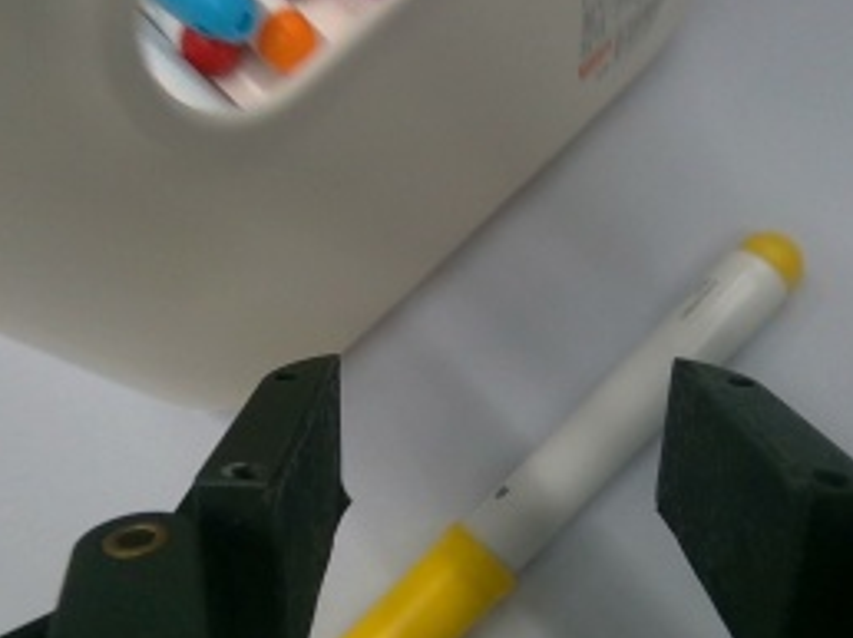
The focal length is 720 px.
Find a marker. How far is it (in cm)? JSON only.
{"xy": [461, 580], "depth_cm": 13.8}
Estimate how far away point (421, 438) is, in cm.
16.2
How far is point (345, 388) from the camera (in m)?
0.17
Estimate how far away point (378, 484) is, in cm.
16.0
